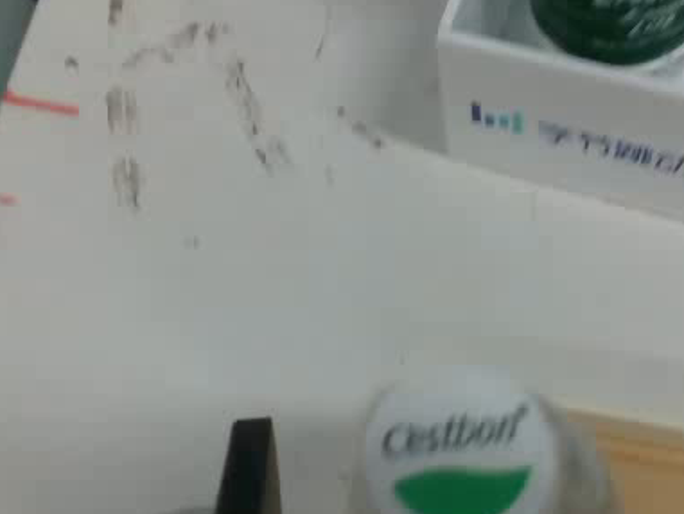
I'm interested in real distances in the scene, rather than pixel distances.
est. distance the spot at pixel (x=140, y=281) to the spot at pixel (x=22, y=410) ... 6.4 cm
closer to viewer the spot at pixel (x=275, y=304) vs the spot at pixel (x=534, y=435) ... The spot at pixel (x=534, y=435)
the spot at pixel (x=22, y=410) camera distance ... 39.6 cm
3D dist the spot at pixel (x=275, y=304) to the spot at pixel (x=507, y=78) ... 12.0 cm
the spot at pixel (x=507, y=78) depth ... 33.9 cm
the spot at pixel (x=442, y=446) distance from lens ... 17.5 cm
